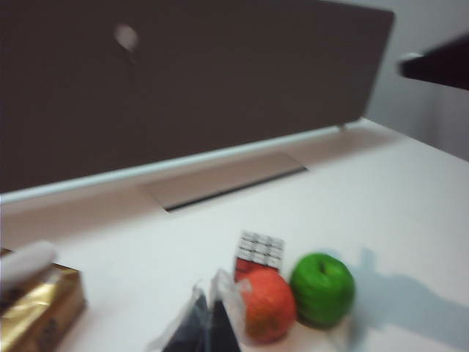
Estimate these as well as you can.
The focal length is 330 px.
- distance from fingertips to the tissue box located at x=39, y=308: 30.1 cm
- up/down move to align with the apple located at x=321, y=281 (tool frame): down: 21.5 cm
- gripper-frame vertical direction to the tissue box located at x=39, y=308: down
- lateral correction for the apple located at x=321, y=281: right: 10.1 cm
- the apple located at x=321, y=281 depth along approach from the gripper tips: 21.6 cm
